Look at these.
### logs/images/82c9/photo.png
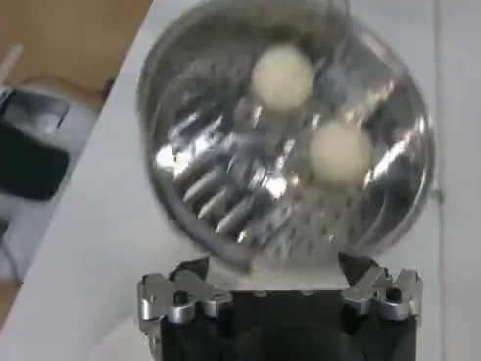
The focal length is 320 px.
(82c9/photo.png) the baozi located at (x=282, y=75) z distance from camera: 35.2 cm.
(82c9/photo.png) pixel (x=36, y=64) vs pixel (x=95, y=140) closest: Pixel (x=95, y=140).
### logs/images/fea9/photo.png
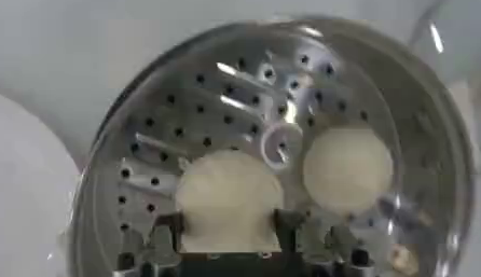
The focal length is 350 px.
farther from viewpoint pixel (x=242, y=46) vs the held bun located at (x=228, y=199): Pixel (x=242, y=46).
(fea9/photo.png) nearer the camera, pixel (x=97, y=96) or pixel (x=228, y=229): Pixel (x=228, y=229).
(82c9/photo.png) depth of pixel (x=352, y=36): 35.9 cm.
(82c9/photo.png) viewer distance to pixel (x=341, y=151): 33.0 cm.
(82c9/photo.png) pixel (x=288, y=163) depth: 36.3 cm.
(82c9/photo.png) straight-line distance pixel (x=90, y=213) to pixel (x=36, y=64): 119.3 cm.
